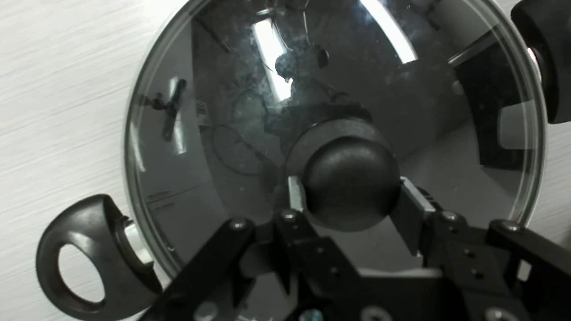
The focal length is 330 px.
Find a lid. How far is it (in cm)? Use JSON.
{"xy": [415, 63], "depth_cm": 19.2}
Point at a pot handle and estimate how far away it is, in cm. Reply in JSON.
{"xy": [88, 226], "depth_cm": 21.4}
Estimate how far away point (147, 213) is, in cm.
21.8
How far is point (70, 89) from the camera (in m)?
0.30
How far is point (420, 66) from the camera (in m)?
0.19
